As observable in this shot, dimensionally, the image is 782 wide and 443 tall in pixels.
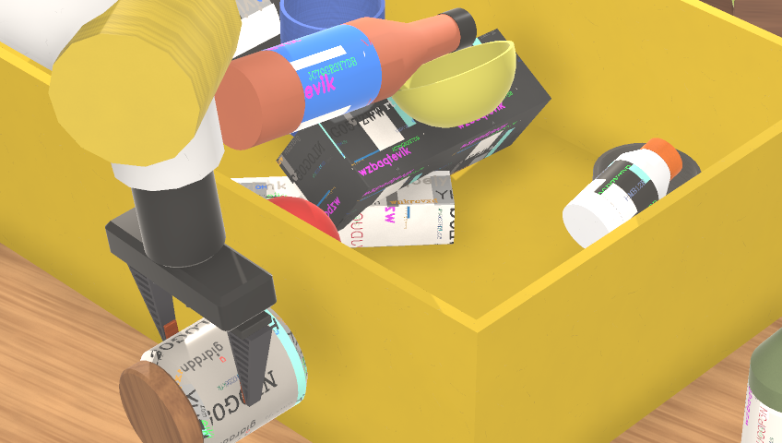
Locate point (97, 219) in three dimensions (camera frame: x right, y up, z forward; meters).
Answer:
(-0.204, 0.002, 1.771)

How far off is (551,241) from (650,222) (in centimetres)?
26.6

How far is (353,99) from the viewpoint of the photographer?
1.767m

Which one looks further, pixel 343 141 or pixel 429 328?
pixel 343 141

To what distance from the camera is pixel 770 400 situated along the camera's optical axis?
1592 millimetres

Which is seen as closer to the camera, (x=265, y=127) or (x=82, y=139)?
(x=82, y=139)

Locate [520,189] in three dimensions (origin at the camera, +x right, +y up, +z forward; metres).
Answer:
(0.098, 0.024, 1.935)

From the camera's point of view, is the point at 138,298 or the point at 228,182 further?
the point at 138,298

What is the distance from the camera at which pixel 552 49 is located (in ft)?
6.419

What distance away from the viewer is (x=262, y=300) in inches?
59.43

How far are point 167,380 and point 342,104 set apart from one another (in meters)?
0.291

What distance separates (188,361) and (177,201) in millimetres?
121

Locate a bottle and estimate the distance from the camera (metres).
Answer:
[330, 74], 1.744 metres

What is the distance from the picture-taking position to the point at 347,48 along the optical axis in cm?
176.2

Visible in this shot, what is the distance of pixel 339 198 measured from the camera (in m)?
1.831

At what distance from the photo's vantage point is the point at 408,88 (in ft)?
6.129

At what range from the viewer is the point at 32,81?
1.753m

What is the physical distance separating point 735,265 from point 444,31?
0.281 meters
